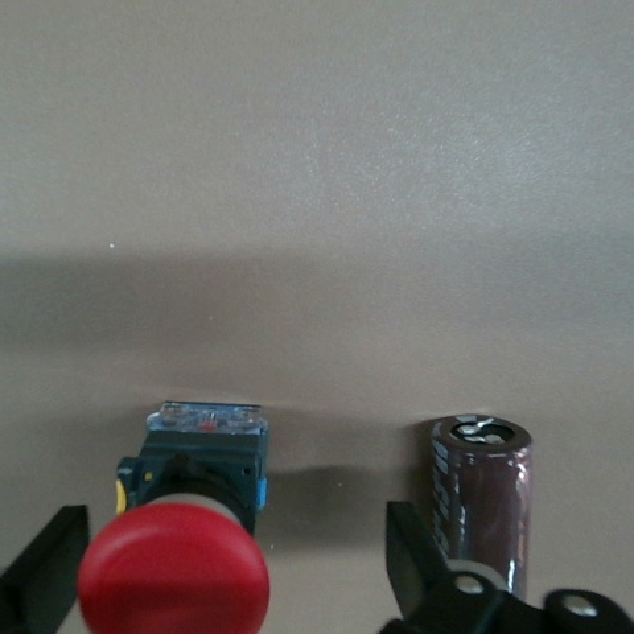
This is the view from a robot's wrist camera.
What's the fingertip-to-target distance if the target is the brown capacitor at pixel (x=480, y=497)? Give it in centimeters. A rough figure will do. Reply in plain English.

The straight-line distance between the gripper tips and the brown capacitor at pixel (x=480, y=497) is 8 cm.

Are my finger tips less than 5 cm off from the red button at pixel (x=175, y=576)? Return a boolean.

false

